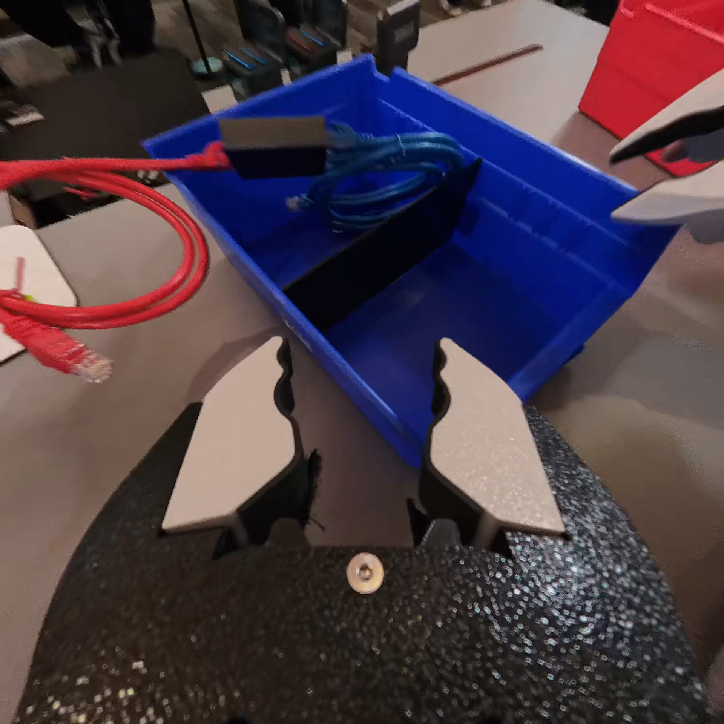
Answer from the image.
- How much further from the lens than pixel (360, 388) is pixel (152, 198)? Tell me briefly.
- Depth difference is 1.7 in.
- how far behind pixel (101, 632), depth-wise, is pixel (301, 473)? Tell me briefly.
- Estimated 1.1 in.
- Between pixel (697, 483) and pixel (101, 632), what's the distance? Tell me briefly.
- ~12.4 in
